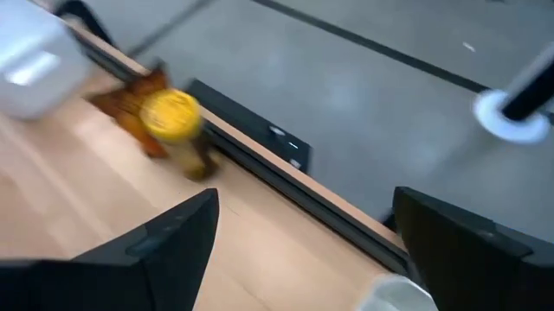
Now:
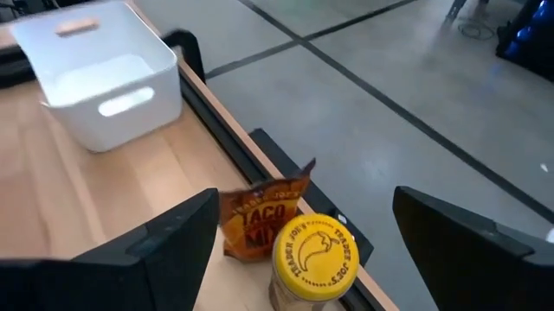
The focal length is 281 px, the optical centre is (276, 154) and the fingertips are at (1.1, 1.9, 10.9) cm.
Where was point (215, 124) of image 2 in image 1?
[123, 74]
